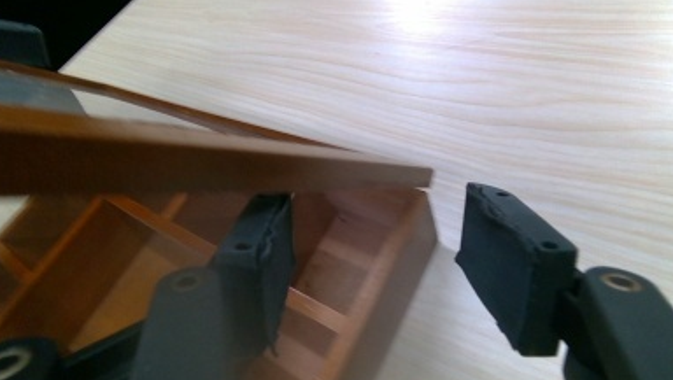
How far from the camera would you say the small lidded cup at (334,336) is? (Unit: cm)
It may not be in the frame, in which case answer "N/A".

N/A

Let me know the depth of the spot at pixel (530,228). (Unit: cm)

Around 7.7 cm

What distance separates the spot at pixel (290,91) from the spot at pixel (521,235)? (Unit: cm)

Around 26.9 cm

